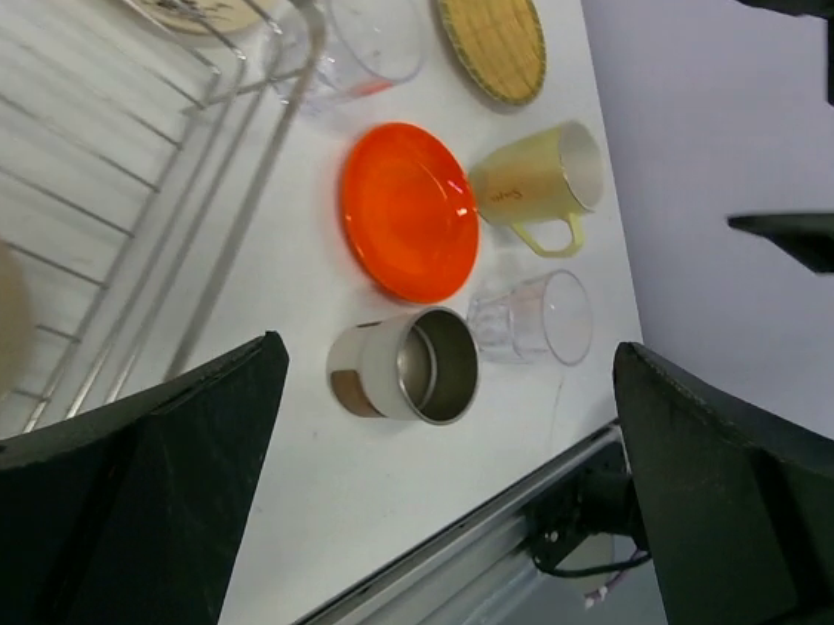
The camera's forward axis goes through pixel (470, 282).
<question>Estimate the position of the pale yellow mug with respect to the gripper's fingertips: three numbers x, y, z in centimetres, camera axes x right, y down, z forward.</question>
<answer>(6.8, -10.6, 34.5)</answer>
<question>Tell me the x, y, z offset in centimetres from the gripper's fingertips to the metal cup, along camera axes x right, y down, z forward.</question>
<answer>(-3.5, 3.8, 28.6)</answer>
